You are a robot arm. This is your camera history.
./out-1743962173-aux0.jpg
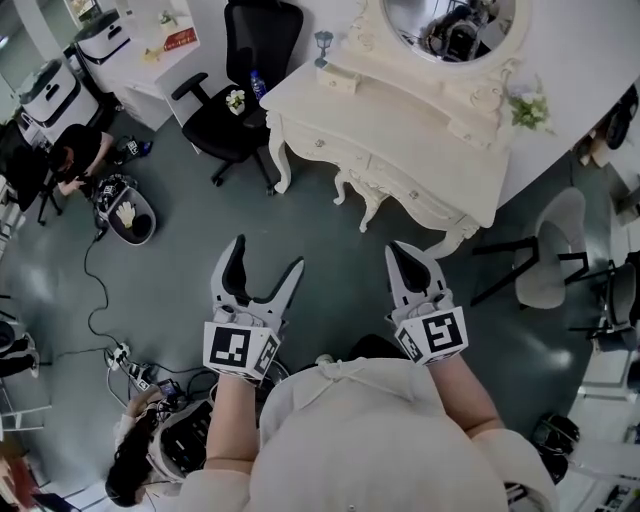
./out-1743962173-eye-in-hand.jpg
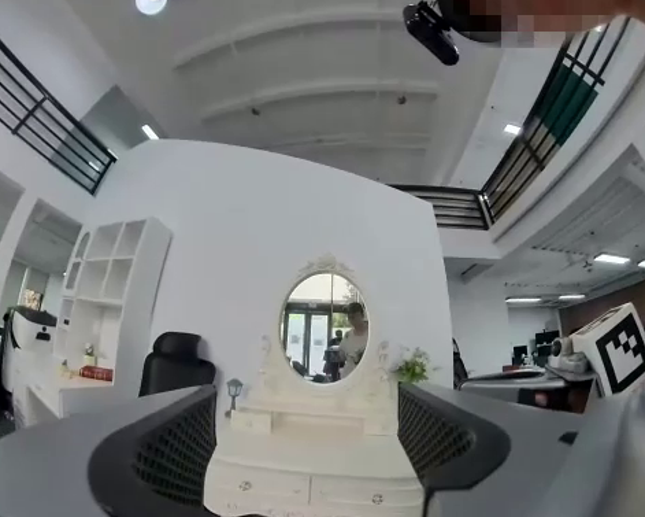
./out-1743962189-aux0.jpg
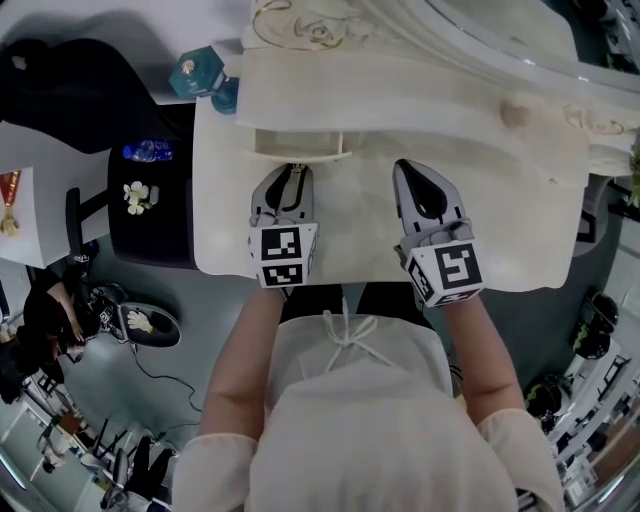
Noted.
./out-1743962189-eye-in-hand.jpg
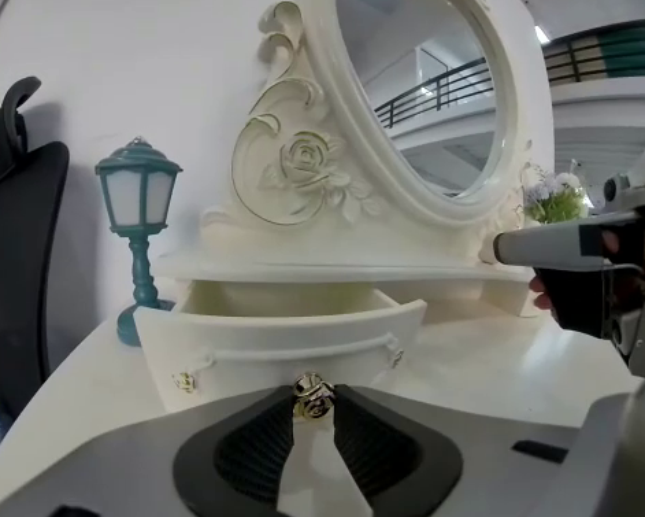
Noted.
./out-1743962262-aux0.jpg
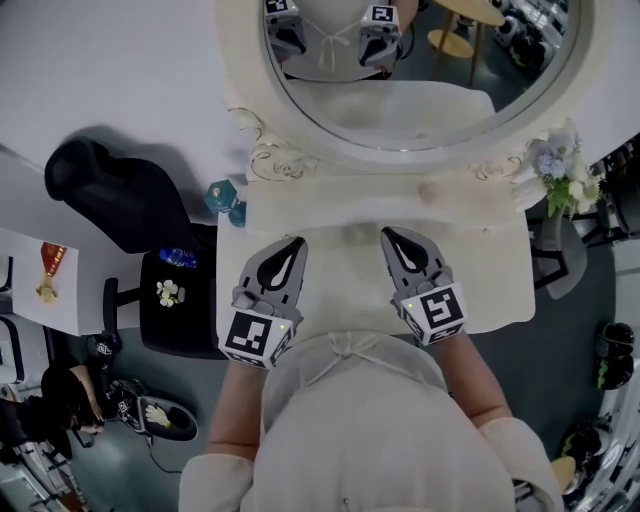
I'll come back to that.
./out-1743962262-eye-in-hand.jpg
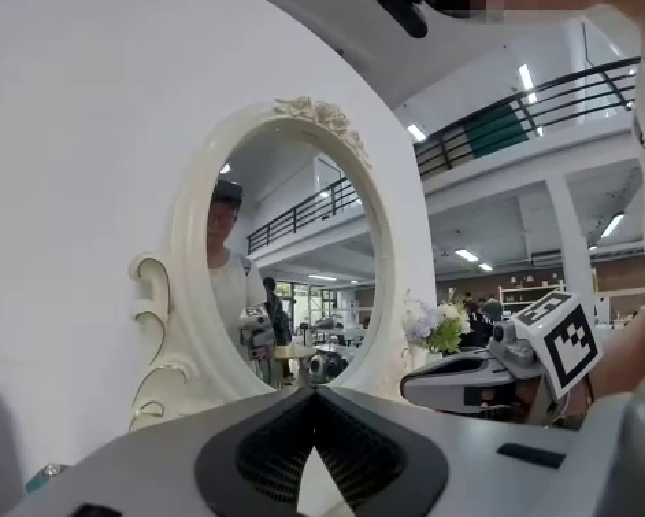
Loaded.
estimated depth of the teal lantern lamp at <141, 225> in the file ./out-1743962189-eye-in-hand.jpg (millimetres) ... 139
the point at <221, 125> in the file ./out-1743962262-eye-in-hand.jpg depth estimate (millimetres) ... 291
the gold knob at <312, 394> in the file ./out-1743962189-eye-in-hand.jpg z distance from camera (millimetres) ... 91
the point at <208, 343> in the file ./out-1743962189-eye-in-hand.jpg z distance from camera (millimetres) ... 89
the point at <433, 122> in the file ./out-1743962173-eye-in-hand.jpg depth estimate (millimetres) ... 3736
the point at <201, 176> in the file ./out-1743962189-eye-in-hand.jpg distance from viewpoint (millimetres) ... 227
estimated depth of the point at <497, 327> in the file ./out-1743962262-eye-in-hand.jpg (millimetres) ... 184
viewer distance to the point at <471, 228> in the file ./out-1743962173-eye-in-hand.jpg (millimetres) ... 2877
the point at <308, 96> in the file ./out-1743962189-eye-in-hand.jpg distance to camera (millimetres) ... 221
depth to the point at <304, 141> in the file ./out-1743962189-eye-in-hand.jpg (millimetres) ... 226
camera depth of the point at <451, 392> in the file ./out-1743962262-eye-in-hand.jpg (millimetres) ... 146
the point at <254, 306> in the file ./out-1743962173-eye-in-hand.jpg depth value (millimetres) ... 1117
